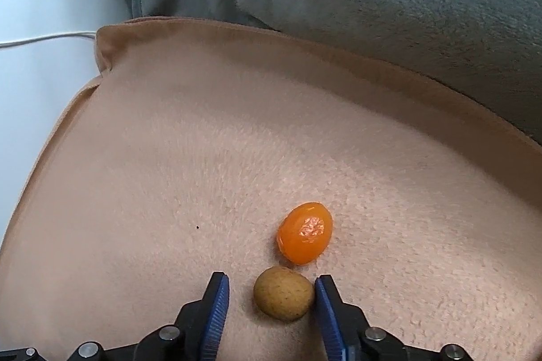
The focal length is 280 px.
The distance between the lens and the brown fruit is 11.1 cm.
Width-wise, the brown fruit comes in at 2.7 cm.
